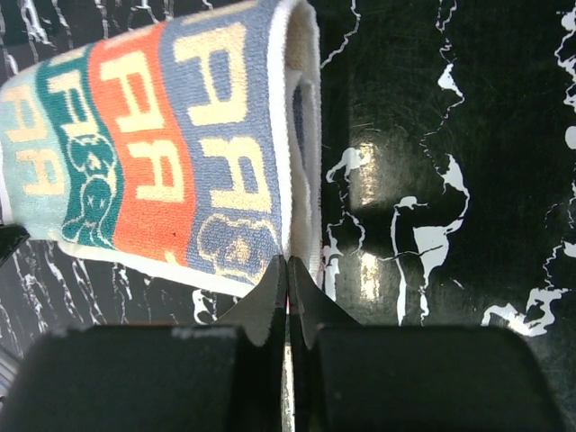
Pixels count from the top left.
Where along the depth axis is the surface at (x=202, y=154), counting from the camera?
approximately 16.8 centimeters

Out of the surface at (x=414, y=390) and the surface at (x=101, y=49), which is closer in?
the surface at (x=414, y=390)

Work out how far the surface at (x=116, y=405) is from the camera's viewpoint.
approximately 3.0 centimeters

